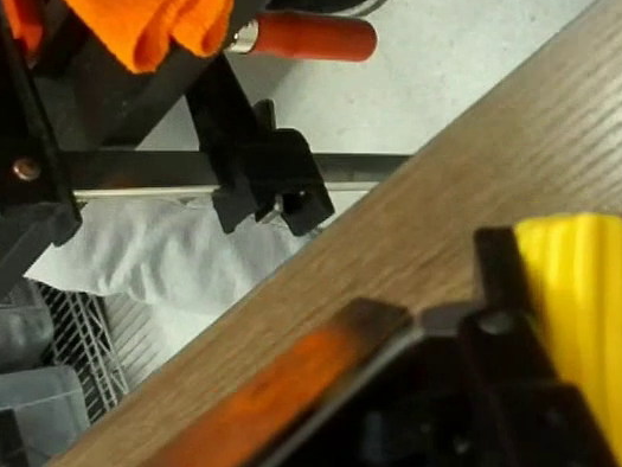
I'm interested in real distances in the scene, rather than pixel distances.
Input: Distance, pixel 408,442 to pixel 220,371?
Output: Close to 17 cm.
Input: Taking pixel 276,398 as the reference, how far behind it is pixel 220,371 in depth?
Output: My estimate is 17 cm.
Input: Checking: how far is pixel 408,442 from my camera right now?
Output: About 12 cm.
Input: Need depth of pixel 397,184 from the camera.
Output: 22 cm or so.
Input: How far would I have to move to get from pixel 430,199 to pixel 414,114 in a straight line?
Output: 90 cm or so.
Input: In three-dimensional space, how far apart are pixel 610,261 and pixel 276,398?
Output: I get 7 cm.
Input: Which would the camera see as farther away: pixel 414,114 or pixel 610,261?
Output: Pixel 414,114.
